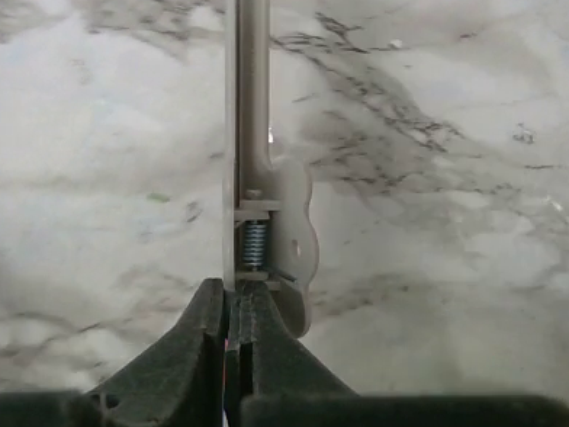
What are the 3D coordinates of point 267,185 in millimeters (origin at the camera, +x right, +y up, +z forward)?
(-5, 8, 167)

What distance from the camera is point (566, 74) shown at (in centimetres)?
20.5

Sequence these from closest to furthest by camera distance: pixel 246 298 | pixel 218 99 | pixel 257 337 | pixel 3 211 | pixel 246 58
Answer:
pixel 257 337 → pixel 246 298 → pixel 246 58 → pixel 218 99 → pixel 3 211

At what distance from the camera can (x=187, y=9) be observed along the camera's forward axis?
9.11 inches

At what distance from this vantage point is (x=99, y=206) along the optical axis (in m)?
0.25

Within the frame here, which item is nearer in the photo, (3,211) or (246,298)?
(246,298)

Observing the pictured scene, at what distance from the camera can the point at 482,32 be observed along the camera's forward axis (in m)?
0.21

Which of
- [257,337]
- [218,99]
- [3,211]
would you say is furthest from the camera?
[3,211]

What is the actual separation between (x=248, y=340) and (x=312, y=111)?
0.14 m

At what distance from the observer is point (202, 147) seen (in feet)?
0.77

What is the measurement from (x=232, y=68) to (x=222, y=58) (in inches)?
3.02

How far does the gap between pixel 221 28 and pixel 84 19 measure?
0.203ft

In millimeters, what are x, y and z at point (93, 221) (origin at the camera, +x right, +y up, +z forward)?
(-84, -3, 247)

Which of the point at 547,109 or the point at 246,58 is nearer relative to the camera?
the point at 246,58

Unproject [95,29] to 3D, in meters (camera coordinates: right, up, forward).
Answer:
(-0.081, 0.078, 0.240)

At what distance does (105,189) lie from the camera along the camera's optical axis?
24.5cm

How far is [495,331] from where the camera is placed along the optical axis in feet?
0.71

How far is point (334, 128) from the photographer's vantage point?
223 millimetres

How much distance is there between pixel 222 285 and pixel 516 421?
10.5cm

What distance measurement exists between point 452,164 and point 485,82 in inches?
1.26

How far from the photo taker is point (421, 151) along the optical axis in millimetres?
217

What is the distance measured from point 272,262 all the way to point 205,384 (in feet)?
0.28

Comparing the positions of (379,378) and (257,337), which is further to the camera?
(379,378)
